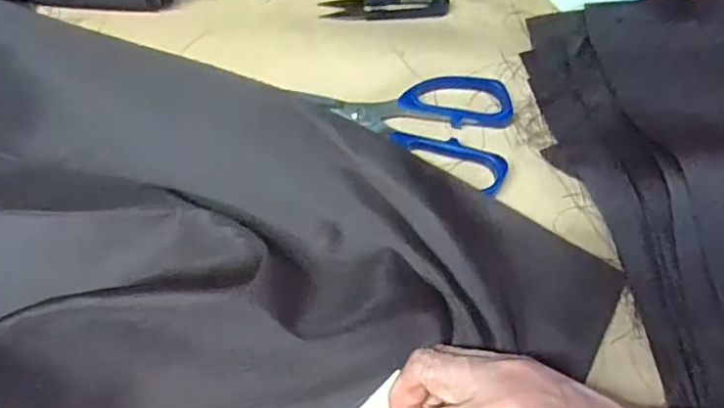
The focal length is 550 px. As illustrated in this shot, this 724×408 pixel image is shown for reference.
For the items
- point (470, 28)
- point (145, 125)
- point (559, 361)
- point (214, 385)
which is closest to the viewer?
point (214, 385)

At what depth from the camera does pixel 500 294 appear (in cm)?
32.0

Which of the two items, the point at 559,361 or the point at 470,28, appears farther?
the point at 470,28

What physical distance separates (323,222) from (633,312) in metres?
0.198

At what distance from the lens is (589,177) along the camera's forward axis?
36.6cm

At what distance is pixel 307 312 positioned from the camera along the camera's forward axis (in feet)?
0.936

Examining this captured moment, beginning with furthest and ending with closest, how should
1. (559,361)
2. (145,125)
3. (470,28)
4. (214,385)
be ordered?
(470,28) > (145,125) > (559,361) > (214,385)

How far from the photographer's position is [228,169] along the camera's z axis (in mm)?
358

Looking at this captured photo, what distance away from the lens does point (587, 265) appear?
34.2 centimetres

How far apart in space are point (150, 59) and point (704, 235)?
1.223 ft

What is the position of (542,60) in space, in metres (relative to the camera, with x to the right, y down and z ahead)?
(0.135, -0.107, 0.412)

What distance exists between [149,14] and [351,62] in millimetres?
155

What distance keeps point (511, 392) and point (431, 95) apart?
226 mm

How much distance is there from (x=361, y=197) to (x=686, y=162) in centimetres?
20.6

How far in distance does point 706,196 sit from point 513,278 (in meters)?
0.131

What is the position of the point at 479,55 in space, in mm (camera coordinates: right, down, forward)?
(88, -111, 413)

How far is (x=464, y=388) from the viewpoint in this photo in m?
0.262

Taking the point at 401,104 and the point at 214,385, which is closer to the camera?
the point at 214,385

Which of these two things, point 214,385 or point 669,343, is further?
point 669,343

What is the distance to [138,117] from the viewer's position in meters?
0.360

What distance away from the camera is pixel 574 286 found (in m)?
0.336

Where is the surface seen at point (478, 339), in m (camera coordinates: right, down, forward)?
(0.068, 0.078, 0.315)

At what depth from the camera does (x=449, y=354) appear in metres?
0.269
